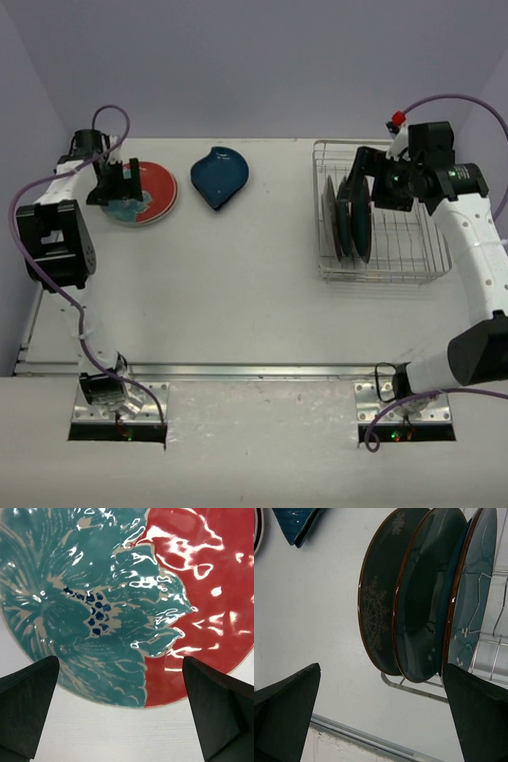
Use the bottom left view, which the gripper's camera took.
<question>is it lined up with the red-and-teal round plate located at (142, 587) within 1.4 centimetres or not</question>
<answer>No</answer>
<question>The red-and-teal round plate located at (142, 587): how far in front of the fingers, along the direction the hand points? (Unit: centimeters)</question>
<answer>5.2 centimetres</answer>
